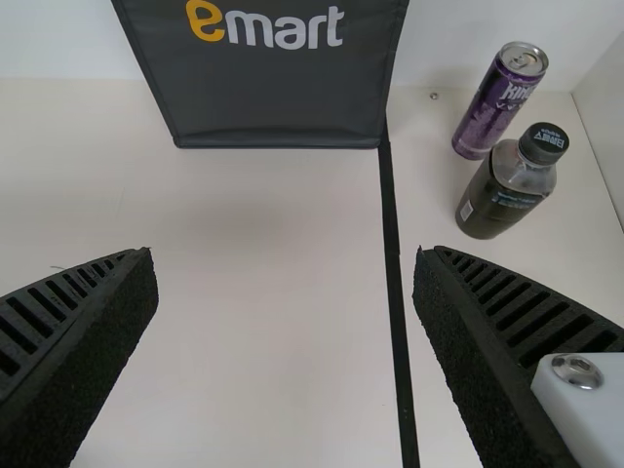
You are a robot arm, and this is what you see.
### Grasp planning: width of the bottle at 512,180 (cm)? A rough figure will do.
7 centimetres.

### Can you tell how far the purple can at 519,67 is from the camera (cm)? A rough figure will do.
42 centimetres.

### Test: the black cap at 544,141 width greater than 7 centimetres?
No.

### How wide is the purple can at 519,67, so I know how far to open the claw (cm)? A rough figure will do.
5 centimetres.

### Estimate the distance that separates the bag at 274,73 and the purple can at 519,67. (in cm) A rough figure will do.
27 centimetres.

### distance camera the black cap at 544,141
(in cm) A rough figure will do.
35 centimetres.

